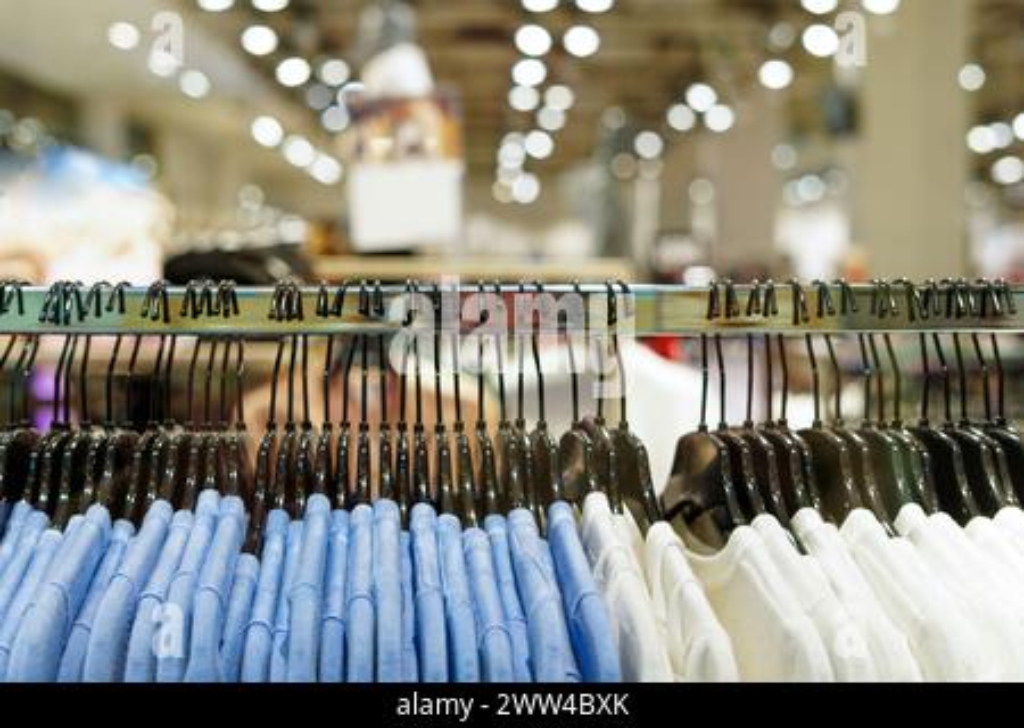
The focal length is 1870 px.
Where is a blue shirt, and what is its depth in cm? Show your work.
Position in the image: (187, 592)
Opposite edges: (164, 681), (210, 490)
Apparent span = √((210 - 164)² + (681 - 490)²) = 196 px
Real span ≈ 14.2 cm
Depth = focal length · real span / apparent span = 1870 · 14.2 / 196 = 135.5 cm
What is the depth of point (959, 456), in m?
1.561
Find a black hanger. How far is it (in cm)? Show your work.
Position in the image: (704, 469)
Opposite edges: (704, 542), (713, 285)
Apparent span = √((713 - 704)² + (542 - 285)²) = 257 px
Real span ≈ 21.6 cm
Depth = focal length · real span / apparent span = 1870 · 21.6 / 257 = 157.2 cm
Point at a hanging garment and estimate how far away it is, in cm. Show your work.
Position in the image: (624, 594)
Opposite edges: (590, 494), (654, 681)
Apparent span = √((654 - 590)² + (681 - 494)²) = 198 px
Real span ≈ 14.5 cm
Depth = focal length · real span / apparent span = 1870 · 14.5 / 198 = 136.9 cm
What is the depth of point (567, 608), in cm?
137.7
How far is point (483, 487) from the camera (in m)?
1.563
